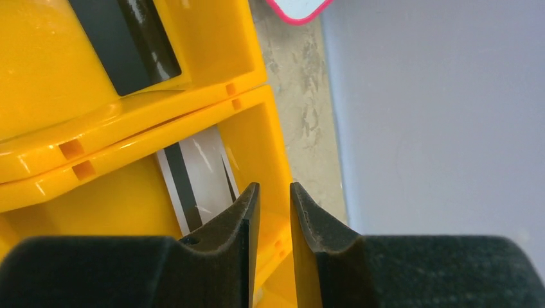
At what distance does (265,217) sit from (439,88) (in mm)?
265

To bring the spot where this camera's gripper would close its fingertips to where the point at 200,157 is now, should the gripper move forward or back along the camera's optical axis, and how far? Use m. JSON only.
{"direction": "forward", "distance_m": 0.080}

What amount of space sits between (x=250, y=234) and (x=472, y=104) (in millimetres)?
328

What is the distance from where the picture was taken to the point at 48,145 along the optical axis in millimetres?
105

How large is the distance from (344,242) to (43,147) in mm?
113

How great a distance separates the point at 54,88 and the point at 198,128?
0.09 metres

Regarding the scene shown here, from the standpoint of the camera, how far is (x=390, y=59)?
1.177ft

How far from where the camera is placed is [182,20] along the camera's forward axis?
20.3cm

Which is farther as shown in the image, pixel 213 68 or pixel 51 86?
pixel 213 68

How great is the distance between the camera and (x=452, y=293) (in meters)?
0.03

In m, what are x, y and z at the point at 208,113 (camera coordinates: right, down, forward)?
(-0.039, -0.026, 0.156)

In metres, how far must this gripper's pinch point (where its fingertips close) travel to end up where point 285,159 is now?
0.07

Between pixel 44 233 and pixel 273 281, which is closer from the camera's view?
pixel 44 233

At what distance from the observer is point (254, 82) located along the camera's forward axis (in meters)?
0.18

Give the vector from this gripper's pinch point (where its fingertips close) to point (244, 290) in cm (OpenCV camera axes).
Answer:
(-0.9, 2.9, -5.7)

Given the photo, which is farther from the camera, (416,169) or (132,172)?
(416,169)

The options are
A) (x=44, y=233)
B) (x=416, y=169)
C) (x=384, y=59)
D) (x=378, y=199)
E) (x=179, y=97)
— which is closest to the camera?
(x=179, y=97)

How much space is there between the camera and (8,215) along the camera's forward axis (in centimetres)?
15.1

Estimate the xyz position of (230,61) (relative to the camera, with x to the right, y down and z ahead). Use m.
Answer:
(-0.032, -0.066, 0.191)

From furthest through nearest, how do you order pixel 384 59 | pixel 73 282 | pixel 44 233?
pixel 384 59 > pixel 44 233 > pixel 73 282

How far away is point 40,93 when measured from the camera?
0.16 meters

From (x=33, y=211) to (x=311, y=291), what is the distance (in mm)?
173

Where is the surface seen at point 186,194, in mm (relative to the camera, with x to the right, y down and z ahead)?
(-73, 29, 222)

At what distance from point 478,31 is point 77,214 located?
0.40m

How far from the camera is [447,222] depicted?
15.20 inches

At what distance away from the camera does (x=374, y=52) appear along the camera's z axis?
1.212 ft

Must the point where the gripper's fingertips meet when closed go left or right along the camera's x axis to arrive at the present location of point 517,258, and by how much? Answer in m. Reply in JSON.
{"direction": "right", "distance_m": 0.029}
